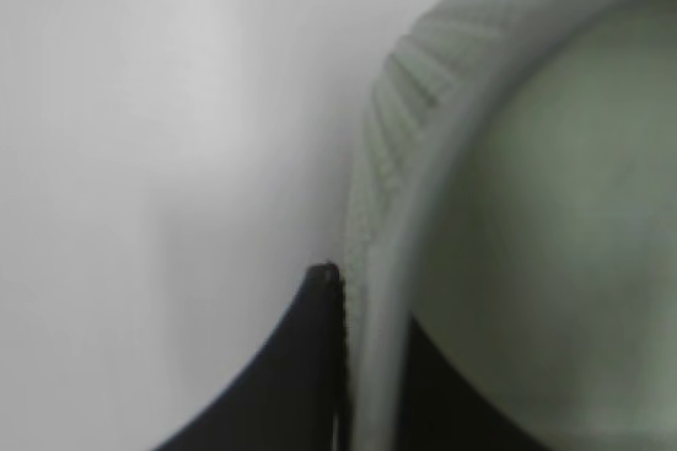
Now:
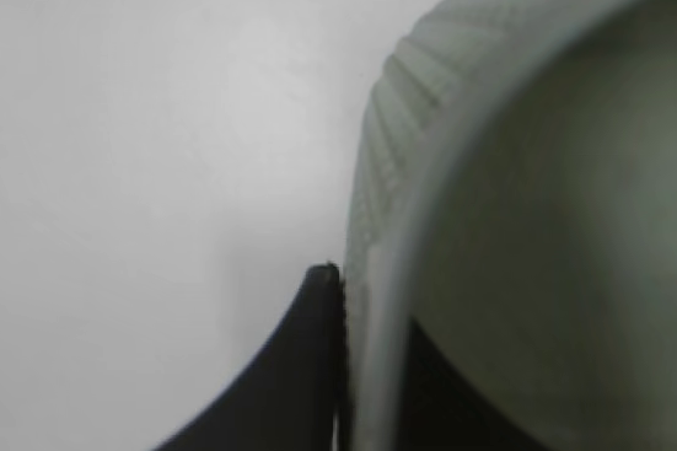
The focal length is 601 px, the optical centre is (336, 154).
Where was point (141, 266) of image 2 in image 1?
[110, 172]
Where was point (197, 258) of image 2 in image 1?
[172, 167]
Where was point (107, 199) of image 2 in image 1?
[73, 98]
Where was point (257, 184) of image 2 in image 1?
[241, 93]
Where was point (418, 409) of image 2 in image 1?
on the gripper
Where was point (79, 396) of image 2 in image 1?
[36, 306]
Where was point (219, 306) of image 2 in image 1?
[194, 218]
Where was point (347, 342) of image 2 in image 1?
on the gripper
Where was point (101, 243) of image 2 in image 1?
[65, 146]
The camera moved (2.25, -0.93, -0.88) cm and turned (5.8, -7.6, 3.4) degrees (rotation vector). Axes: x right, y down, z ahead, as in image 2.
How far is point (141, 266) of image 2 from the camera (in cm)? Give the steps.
In image 1: (110, 172)
Lens distortion: small
Without the rotation = (110, 172) rotated by (-5.8, 7.6, -3.4) degrees = (199, 242)
Parallax in x = 199 - 141 = 58 px
Pixels from centre = 199 - 336 = -137 px
Depth = (focal length * move right - pixels from centre * move ahead) / parallax = (601 * 2.25 - (-137) * (-0.88)) / 58 = (1352.25 - 120.56) / 58 = 1231.69 / 58 = 21.2 cm
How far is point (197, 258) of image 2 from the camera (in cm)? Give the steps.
In image 1: (172, 167)
Lens distortion: small
Without the rotation = (172, 167) rotated by (-5.8, 7.6, -3.4) degrees = (257, 234)
Parallax in x = 257 - 197 = 60 px
Pixels from centre = 257 - 336 = -79 px
Depth = (focal length * move right - pixels from centre * move ahead) / parallax = (601 * 2.25 - (-79) * (-0.88)) / 60 = (1352.25 - 69.52) / 60 = 1282.73 / 60 = 21.4 cm
